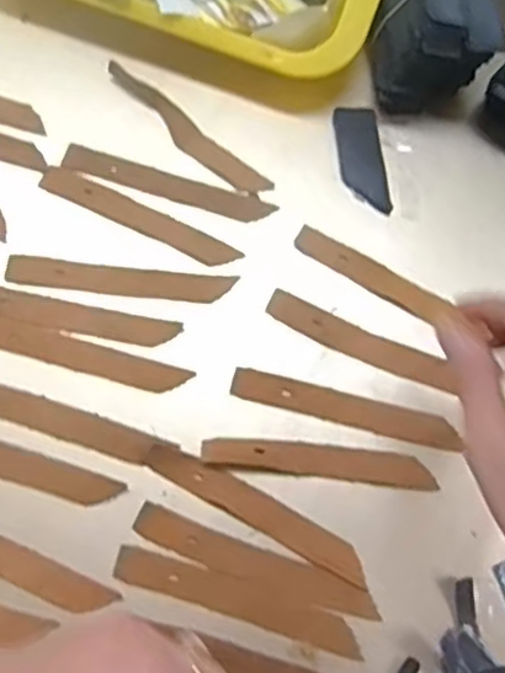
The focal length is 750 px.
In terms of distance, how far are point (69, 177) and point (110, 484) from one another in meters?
0.17

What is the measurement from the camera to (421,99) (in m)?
0.43

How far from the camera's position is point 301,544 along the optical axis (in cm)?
38.4

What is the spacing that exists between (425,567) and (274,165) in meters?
0.23

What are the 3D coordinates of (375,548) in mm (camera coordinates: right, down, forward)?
(61, 105, 388)

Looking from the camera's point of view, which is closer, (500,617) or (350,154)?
(500,617)

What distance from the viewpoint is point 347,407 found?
0.40 m

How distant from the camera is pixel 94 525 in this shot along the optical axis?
381 millimetres

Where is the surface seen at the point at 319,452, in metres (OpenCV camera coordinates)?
(0.035, 0.060, 0.399)

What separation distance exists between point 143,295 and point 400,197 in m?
0.16

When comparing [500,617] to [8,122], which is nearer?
[500,617]

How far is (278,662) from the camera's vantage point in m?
0.37

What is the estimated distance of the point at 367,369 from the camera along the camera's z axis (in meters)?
0.41

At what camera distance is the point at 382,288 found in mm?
419

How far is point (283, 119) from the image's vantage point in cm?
44.6

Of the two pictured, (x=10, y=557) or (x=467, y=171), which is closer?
(x=10, y=557)

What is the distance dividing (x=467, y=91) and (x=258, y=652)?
1.110 feet

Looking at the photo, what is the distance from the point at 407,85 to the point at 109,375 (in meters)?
0.23

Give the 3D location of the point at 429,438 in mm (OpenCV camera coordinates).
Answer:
(93, 53, 402)

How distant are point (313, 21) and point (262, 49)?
0.110ft

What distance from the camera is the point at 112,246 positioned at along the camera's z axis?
419 millimetres
